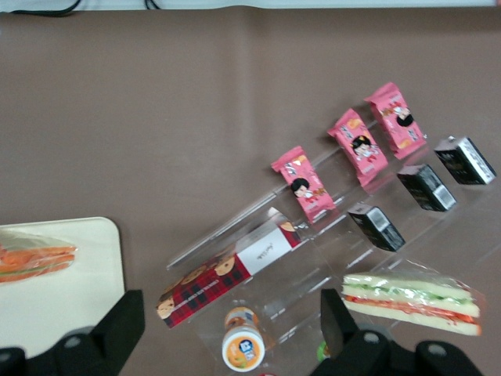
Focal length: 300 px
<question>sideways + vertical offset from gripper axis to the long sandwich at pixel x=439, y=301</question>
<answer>21.6 cm right / 9.6 cm down</answer>
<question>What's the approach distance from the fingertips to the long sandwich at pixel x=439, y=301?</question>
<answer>16.9 cm</answer>
